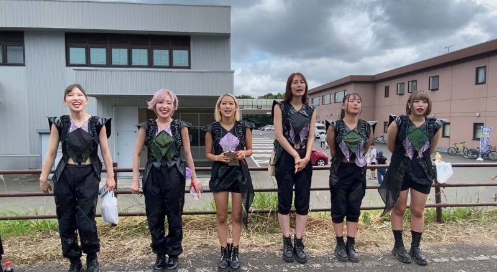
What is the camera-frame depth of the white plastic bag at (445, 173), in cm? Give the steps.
Opposite edges: (443, 161), (443, 183)
Actual span across the view ≈ 30.9 cm
Span in the image = 183 − 161 = 22 px
Focal length ≈ 290 px
Distance from the camera = focal length × actual span / span in the image = 290 × 30.9 / 22 = 407.3 cm
